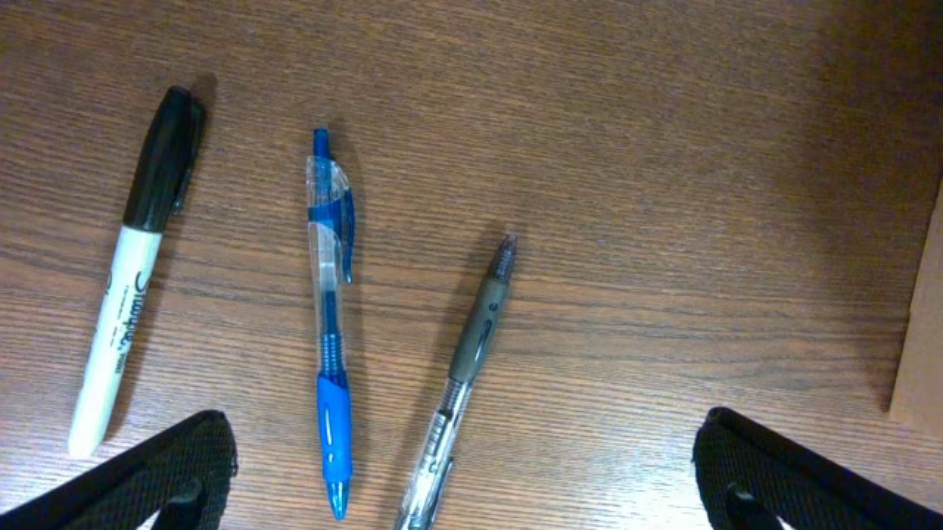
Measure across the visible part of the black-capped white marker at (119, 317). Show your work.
Real size ≈ 13.6 cm
Edges: (78, 458), (187, 90)
Apparent size = √((187 - 78)² + (458 - 90)²) = 384 px
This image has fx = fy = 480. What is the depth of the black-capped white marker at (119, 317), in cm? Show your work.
Distance = focal length · real size / apparent size = 480 · 13.6 / 384 = 17.0 cm
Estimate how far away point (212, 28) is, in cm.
17.0
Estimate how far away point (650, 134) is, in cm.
18.6
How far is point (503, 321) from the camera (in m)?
0.186
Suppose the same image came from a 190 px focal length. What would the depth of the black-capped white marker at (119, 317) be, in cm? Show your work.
Distance = focal length · real size / apparent size = 190 · 13.6 / 384 = 6.7 cm
